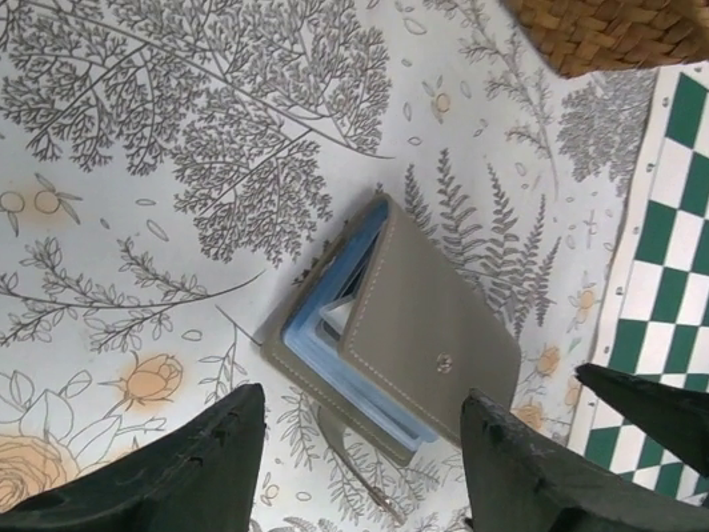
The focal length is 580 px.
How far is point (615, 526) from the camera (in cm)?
5.8
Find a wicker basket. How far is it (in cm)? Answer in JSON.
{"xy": [595, 34], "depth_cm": 23.6}
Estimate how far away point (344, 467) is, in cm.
26.0
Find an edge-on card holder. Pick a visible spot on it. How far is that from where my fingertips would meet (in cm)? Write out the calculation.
Where the fingertips would meet: pixel (359, 396), depth: about 14.9 cm
Edge-on card holder: pixel (387, 340), depth: about 21.0 cm
Forward = object depth - fingertip depth = 21.0 - 14.9 = 6.1 cm
Right of the fingertips: about 0.9 cm
Down from the fingertips: about -1.2 cm
Distance = sqrt(forward^2 + right^2 + down^2) = sqrt(6.1^2 + 0.9^2 + (-1.2)^2) = 6.3 cm
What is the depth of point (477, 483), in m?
0.125
